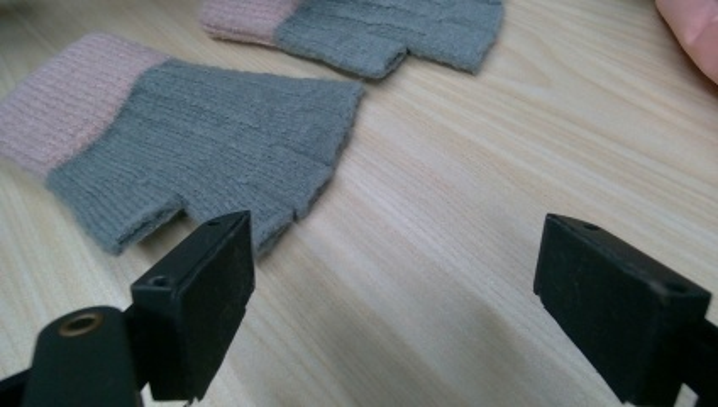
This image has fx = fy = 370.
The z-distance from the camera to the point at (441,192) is 0.146 m.
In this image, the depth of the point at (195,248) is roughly 0.071 m.
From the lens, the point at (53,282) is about 0.143 m away.
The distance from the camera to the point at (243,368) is 0.120 m.
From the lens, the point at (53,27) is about 0.231 m away.
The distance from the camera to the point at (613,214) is 0.135 m.
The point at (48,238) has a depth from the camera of 0.153 m.
